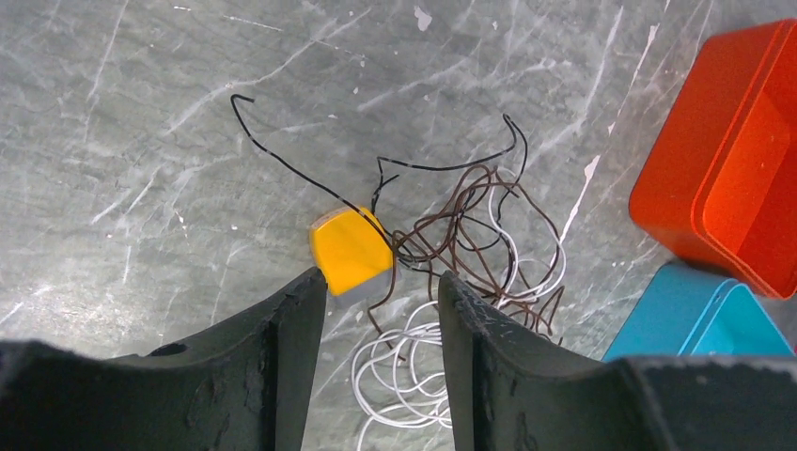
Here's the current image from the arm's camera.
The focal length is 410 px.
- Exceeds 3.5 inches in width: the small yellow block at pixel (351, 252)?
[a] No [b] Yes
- a
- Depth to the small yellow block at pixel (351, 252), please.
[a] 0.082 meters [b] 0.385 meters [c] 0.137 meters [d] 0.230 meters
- d
